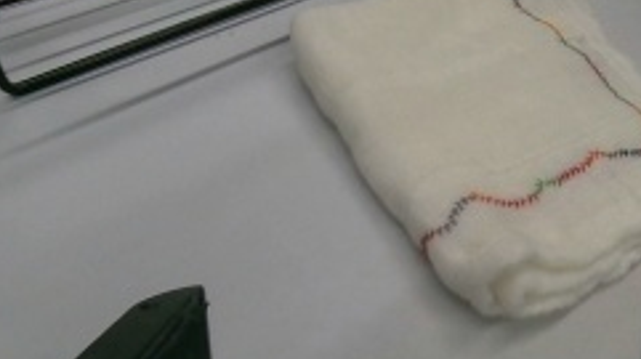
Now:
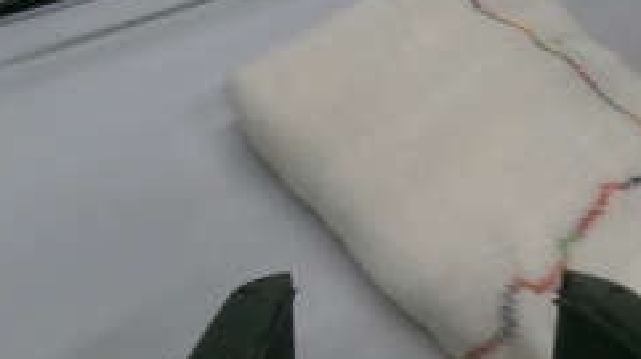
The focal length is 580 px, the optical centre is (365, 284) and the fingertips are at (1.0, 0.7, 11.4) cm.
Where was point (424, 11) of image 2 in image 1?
[470, 2]
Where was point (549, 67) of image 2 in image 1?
[566, 59]
